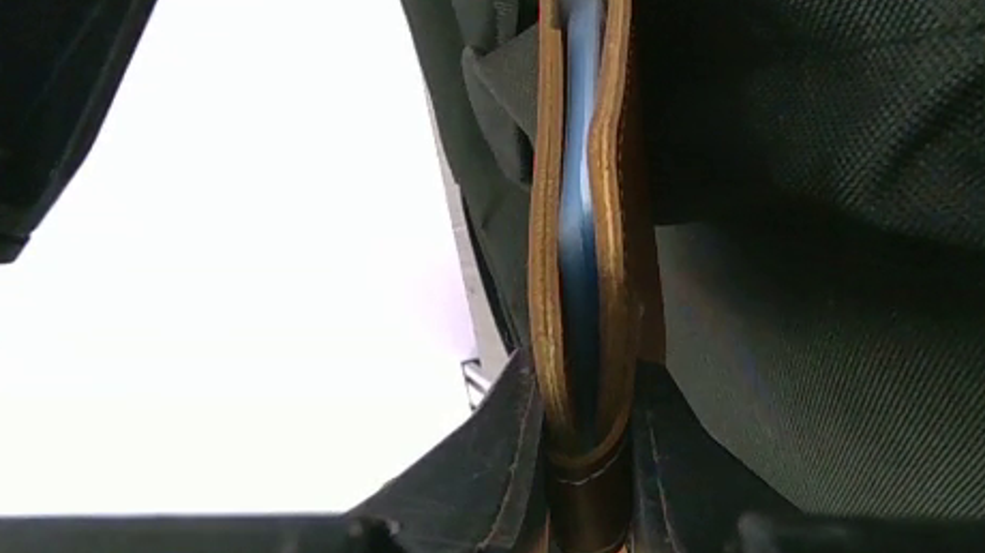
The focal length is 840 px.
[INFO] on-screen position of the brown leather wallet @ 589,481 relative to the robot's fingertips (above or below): Below.
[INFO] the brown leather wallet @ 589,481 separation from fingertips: 0.034 meters.
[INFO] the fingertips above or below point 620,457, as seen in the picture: Above.
